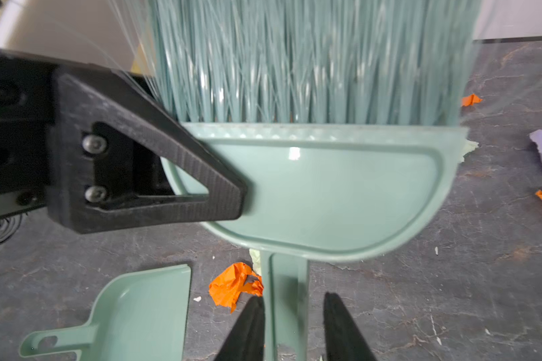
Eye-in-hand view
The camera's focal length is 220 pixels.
**Relative to the dustpan at (x=128, y=342), how far left/right, up/down and forward/back is the teal brush at (x=312, y=75), using the camera's directions? (in meters)**
Right: 0.233 m, then up: 0.246 m, then back: 0.231 m

**So to get the brush handle at (x=285, y=269) to the dustpan at (x=128, y=342), are we moving it closer to the camera or farther from the camera?**
Farther

**Imagine someone sliding the brush handle at (x=285, y=269) over to the dustpan at (x=128, y=342). Right or left, in the image?**
Left

**The teal brush at (x=312, y=75) won't move. To reach it, does the brush handle at (x=285, y=269) go up or down in the image?**
Up

